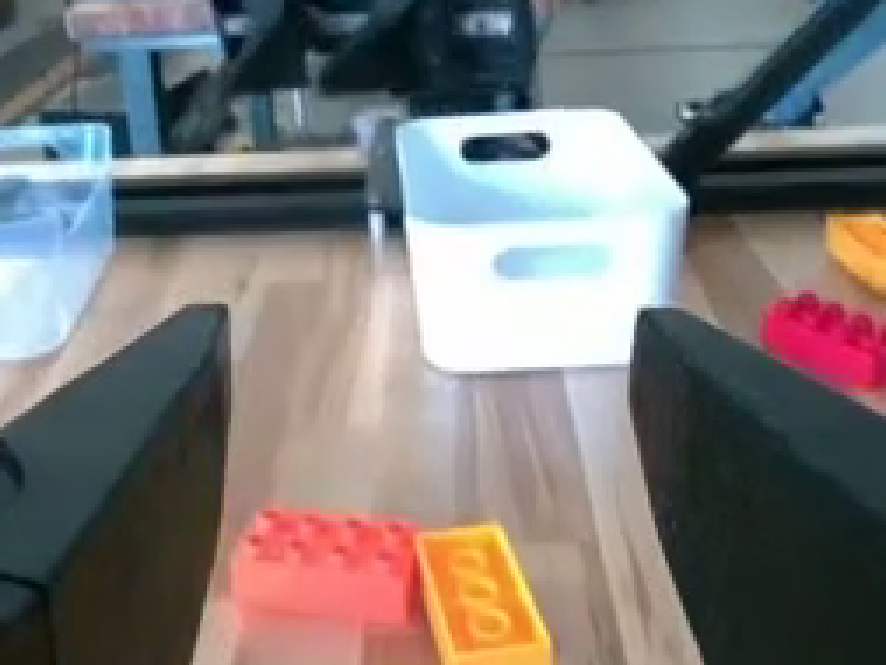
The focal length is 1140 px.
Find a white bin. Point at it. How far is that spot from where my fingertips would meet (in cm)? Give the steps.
Where the fingertips would meet: pixel (453, 366), depth: about 11.0 cm
White bin: pixel (544, 232), depth: about 53.9 cm
Ahead = object depth - fingertip depth = 53.9 - 11.0 = 42.9 cm
Right of the fingertips: about 8.3 cm
Down from the fingertips: about 1.2 cm
Total distance = sqrt(ahead^2 + right^2 + down^2) = sqrt(42.9^2 + 8.3^2 + 1.2^2) = 43.7 cm
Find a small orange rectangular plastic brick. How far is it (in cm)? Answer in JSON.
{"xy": [492, 635], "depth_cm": 36.1}
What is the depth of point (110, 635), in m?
0.07
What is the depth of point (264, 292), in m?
0.68
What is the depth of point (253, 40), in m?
0.60
